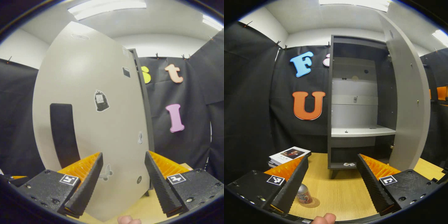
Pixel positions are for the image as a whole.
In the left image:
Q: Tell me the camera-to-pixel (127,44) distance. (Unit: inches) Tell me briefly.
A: 45.0 in or so.
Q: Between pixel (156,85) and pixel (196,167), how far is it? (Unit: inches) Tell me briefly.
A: Best guess: 49.5 in.
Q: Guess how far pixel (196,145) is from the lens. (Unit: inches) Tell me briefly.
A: Roughly 29.3 in.
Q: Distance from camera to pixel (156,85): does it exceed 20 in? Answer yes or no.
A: yes
